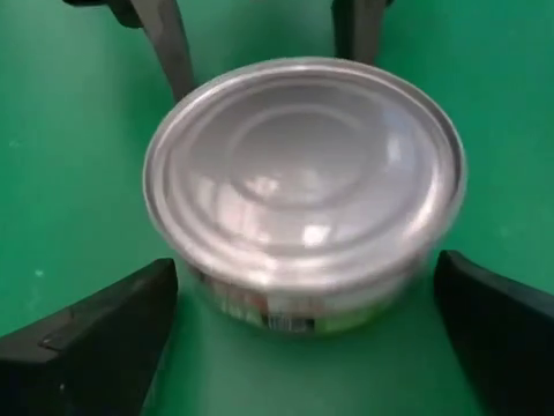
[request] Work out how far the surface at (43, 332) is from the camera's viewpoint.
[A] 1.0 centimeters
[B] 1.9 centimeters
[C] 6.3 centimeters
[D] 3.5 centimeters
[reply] C
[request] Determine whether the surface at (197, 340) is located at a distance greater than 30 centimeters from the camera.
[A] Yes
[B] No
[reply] B
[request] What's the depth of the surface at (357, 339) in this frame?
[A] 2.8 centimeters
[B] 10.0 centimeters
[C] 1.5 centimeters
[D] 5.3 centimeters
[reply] B
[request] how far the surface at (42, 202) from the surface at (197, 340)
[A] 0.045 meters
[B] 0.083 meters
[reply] B
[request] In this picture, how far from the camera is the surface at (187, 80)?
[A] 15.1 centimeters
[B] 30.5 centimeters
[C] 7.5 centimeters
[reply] A
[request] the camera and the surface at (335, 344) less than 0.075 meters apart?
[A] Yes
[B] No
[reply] B
